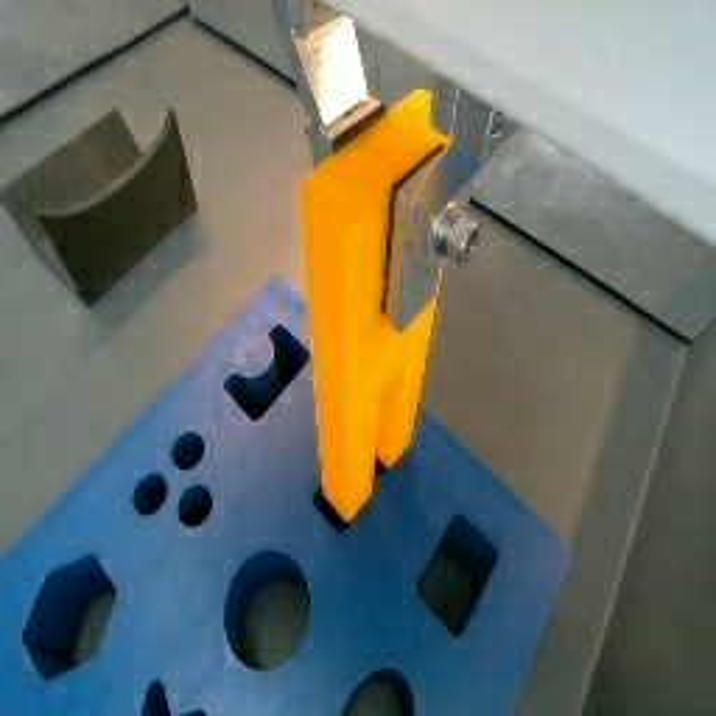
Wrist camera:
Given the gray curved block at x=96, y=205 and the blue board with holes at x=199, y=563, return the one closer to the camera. Between the gray curved block at x=96, y=205 and the blue board with holes at x=199, y=563, the one more in the foreground is the blue board with holes.
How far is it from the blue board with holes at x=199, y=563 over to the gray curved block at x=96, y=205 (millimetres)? The distance from the blue board with holes at x=199, y=563 to the gray curved block at x=96, y=205 is 225 millimetres.
